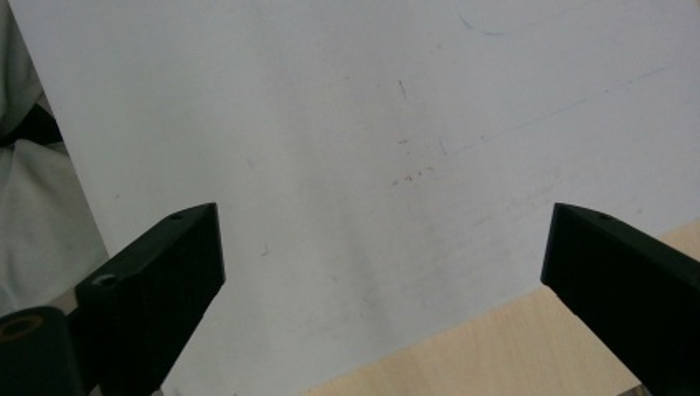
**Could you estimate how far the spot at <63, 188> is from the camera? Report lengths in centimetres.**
roughly 36.2 cm

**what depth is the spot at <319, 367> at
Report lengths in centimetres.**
roughly 25.6 cm

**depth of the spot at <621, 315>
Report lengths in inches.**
roughly 2.9 in

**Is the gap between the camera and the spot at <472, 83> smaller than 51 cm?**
yes

